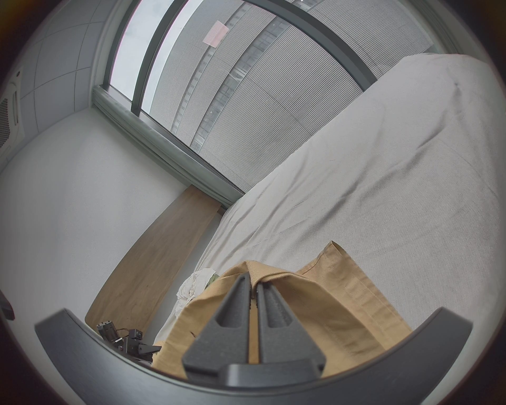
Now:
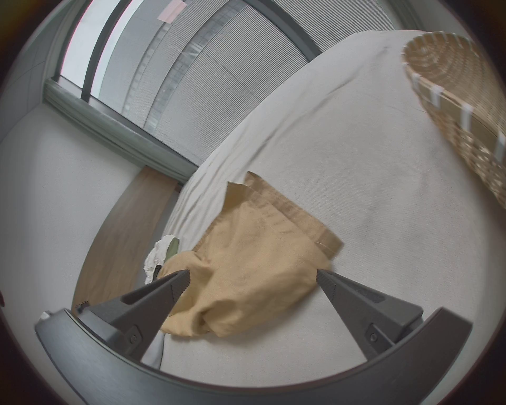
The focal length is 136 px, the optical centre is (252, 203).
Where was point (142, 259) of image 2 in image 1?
[174, 279]
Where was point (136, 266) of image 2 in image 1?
[167, 285]
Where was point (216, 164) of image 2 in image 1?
[268, 199]
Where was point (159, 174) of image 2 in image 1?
[203, 195]
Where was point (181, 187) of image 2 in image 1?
[224, 211]
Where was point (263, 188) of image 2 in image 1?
[350, 271]
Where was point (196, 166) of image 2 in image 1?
[242, 192]
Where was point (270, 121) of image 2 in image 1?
[342, 164]
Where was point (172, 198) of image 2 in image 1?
[213, 221]
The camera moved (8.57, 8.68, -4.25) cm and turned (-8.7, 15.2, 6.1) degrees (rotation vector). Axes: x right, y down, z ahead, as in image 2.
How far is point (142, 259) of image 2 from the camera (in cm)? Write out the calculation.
Same point in image 1: (174, 279)
Lens distortion: too large to triangulate
Estimated depth ≈ 76.0 cm
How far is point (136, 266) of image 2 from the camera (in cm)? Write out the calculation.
Same point in image 1: (167, 285)
Lens distortion: too large to triangulate
Estimated depth ≈ 70.8 cm
